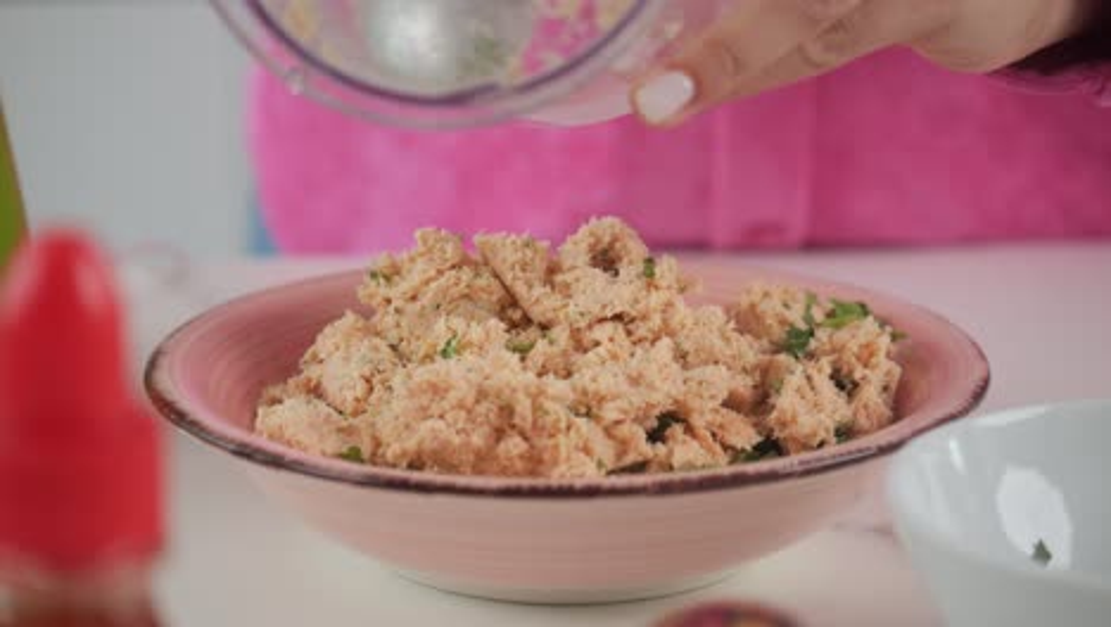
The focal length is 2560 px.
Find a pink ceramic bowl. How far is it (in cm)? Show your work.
Pixel: (540, 511)
Edges: (162, 412), (967, 412)
Apparent size = 967 - 162 = 805 px
True size ≈ 19.6 cm
Depth = focal length * true size / apparent size = 2560 * 19.6 / 805 = 62.3 cm
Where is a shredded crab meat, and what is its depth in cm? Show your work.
Pixel: (578, 366)
Edges: (274, 385), (900, 371)
Apparent size = sqrt((900 - 274)^2 + (385 - 371)^2) = 626 px
True size ≈ 16.8 cm
Depth = focal length * true size / apparent size = 2560 * 16.8 / 626 = 68.7 cm
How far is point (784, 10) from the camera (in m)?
0.704
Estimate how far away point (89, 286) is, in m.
0.418
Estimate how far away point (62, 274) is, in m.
0.416
